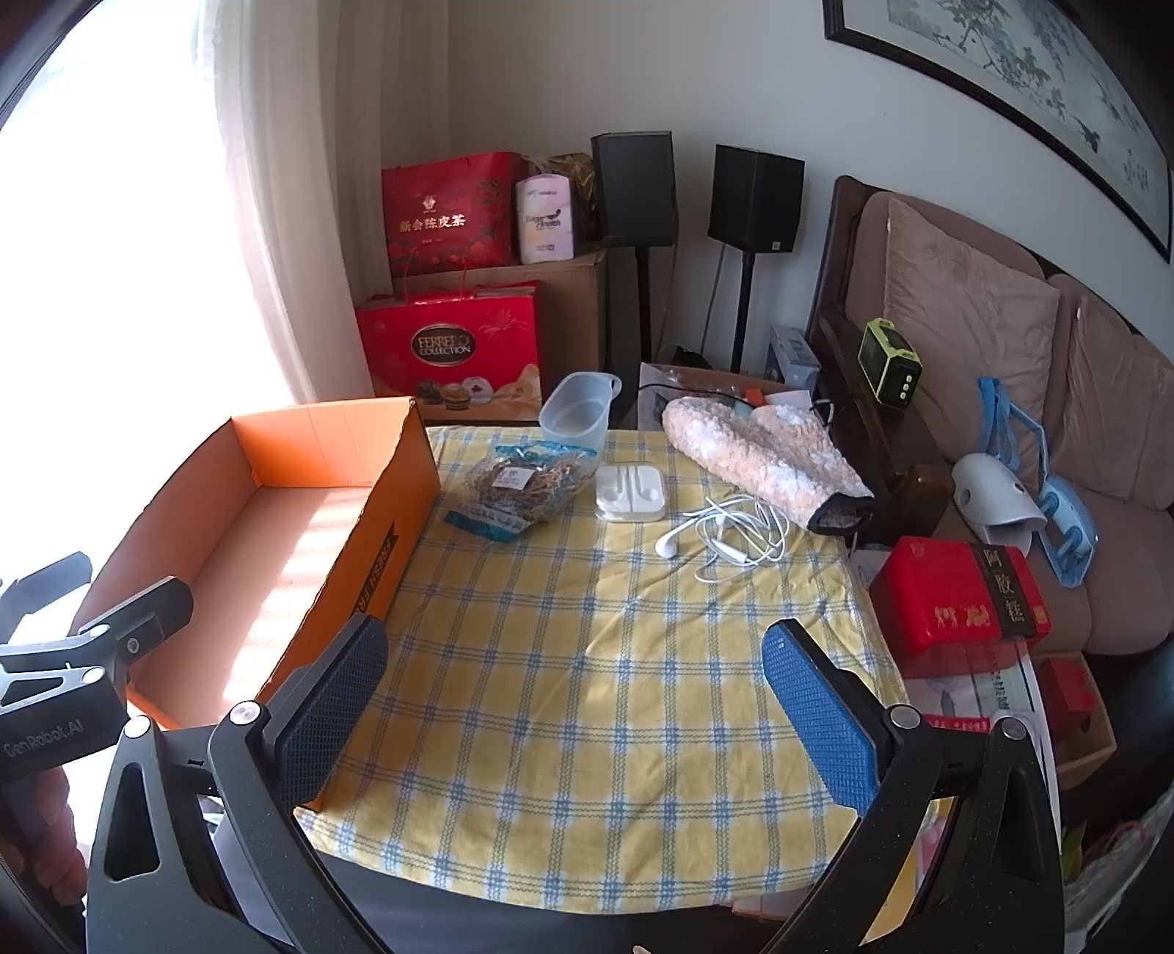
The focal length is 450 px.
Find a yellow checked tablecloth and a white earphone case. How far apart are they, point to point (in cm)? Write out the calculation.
Yellow checked tablecloth: at (588, 661), depth ≈ 27.0 cm
White earphone case: at (629, 494), depth ≈ 37.2 cm
Gap across the image ≈ 11.0 cm
Depth gap = 37.2 - 27.0 = 10.2 cm
Distance = √(gap across the image² + depth gap²) = √(11.0² + 10.2²) = 15.0 cm
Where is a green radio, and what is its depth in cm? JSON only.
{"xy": [890, 371], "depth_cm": 49.7}
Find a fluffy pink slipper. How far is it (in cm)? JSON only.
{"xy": [771, 456], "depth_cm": 32.9}
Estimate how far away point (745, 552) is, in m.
0.332
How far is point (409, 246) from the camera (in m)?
0.662
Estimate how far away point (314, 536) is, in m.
0.355
